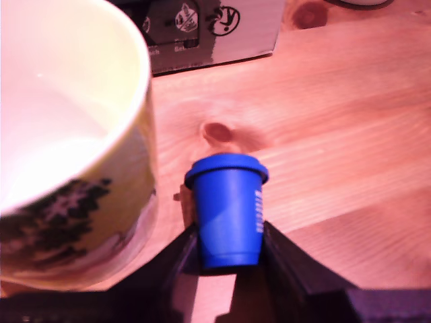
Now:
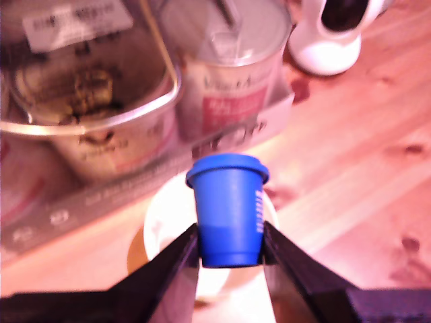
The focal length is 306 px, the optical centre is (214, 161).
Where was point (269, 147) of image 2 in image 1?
[246, 71]
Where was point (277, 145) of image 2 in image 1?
[259, 72]
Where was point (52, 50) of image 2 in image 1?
out of view
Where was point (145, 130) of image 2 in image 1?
out of view
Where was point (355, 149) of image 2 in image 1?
[382, 99]
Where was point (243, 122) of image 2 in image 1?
out of view
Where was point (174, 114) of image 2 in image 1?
out of view
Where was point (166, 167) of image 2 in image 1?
hidden
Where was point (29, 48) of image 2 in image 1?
out of view
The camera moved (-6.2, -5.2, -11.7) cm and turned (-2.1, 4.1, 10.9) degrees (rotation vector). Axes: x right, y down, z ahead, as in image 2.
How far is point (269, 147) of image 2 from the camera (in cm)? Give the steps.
Match in image 1: (246, 71)
Lens distortion: small
Corrected for the turn = (246, 71) rotated by (2.1, -4.1, -10.9) degrees = (206, 57)
Disparity in y = 57 − 147 = -90 px
Pixels from centre = 57 − 161 = -104 px
Depth = (focal length × move down − pixels from centre × move ahead) / disparity = (306 × (-5.2) − (-104) × (-11.7)) / (-90) = (-1591.2 − 1216.8) / (-90) = -2808 / (-90) = 31.2 cm
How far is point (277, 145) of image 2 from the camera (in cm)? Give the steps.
Match in image 1: (259, 72)
Lens distortion: small
Corrected for the turn = (259, 72) rotated by (2.1, -4.1, -10.9) degrees = (219, 55)
Disparity in y = 55 − 145 = -90 px
Pixels from centre = 55 − 161 = -106 px
Depth = (focal length × move down − pixels from centre × move ahead) / disparity = (306 × (-5.2) − (-106) × (-11.7)) / (-90) = (-1591.2 − 1240.2) / (-90) = -2831.4 / (-90) = 31.5 cm
